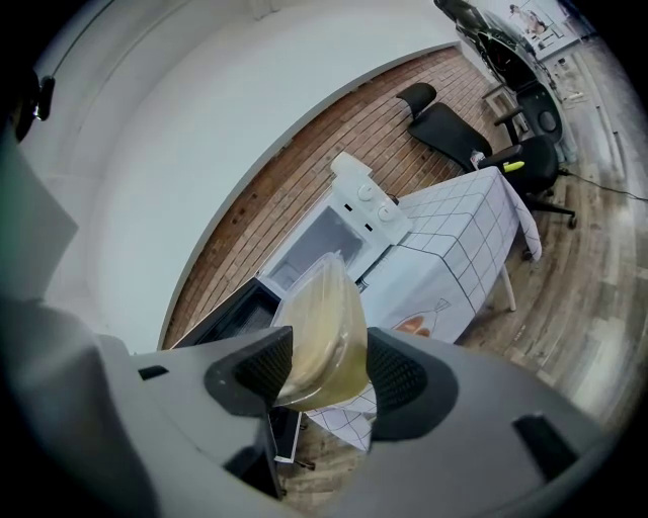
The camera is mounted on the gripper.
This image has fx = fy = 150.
Question: Can you tell how far the spot at pixel (239, 261) is from the camera? A rough figure will do.
Answer: 889 mm

Question: How far does the spot at pixel (353, 168) lie from the point of view of this shot? A rough figure will do.
Answer: 363 mm

Question: How far is the spot at pixel (389, 264) away from the spot at pixel (248, 192)? A rough figure will do.
Answer: 868 mm

